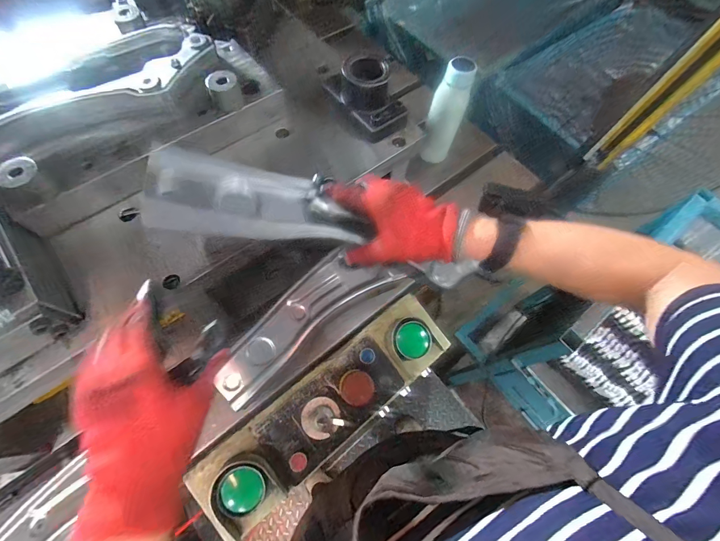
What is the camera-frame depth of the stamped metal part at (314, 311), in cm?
53.0
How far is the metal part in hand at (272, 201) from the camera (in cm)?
34.8
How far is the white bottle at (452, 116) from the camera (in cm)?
68.6
